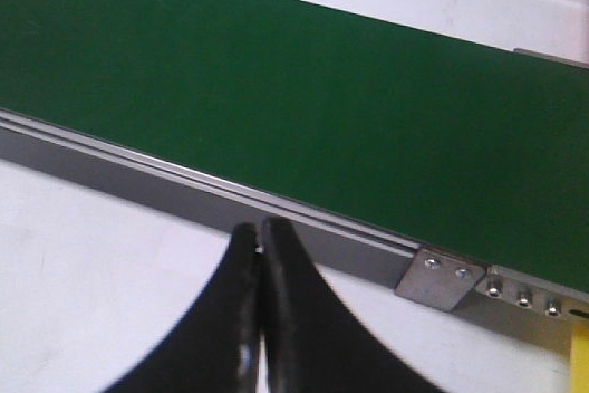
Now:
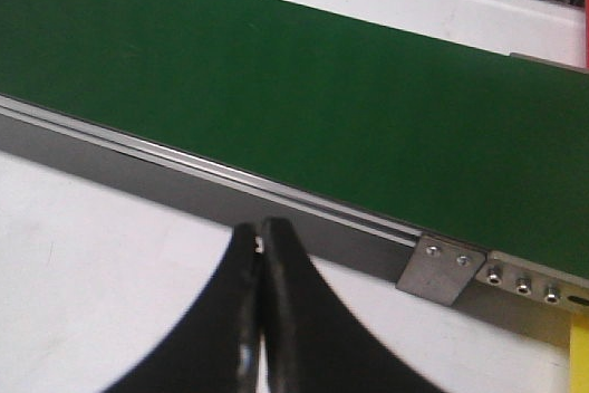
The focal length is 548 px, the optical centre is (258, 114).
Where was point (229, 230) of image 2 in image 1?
[227, 236]
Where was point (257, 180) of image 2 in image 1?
[250, 192]
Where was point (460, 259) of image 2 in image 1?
[459, 272]
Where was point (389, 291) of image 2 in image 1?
[388, 298]
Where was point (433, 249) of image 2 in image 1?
[431, 262]
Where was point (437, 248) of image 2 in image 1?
[436, 261]
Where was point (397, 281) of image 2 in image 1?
[396, 288]
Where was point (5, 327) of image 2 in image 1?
out of view
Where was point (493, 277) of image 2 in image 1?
[493, 291]
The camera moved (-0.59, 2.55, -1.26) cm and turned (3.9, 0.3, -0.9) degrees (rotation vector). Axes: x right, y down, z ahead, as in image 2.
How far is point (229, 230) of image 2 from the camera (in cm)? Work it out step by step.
Match in image 1: (227, 236)
Lens distortion: small
Corrected for the turn = (227, 236) rotated by (-3.9, -0.3, 0.9) degrees = (221, 275)
Disparity in y = 275 − 230 = 45 px
Pixels from centre = 275 − 114 = 161 px
Depth = (focal length × move down − pixels from centre × move ahead) / disparity = (548 × 2.55 − 161 × (-1.26)) / 45 = (1397.4 − (-202.86)) / 45 = 1600.26 / 45 = 35.6 cm
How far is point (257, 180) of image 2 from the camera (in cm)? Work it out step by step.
Match in image 1: (250, 192)
Lens distortion: small
Corrected for the turn = (250, 192) rotated by (-3.9, -0.3, 0.9) degrees = (245, 230)
Disparity in y = 230 − 180 = 50 px
Pixels from centre = 230 − 114 = 116 px
Depth = (focal length × move down − pixels from centre × move ahead) / disparity = (548 × 2.55 − 116 × (-1.26)) / 50 = (1397.4 − (-146.16)) / 50 = 1543.56 / 50 = 30.9 cm
